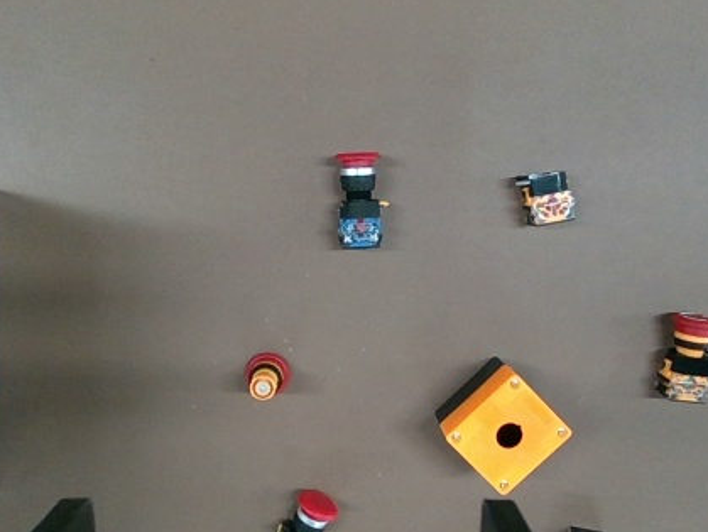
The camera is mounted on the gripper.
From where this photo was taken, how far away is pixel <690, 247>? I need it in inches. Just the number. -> 22.7
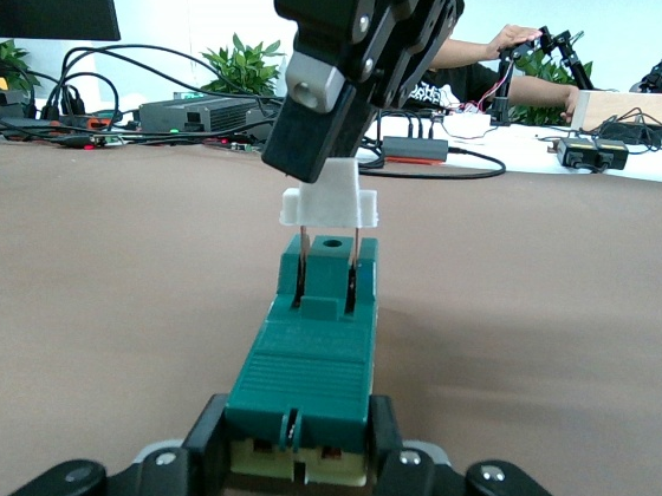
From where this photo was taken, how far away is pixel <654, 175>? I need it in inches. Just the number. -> 25.8
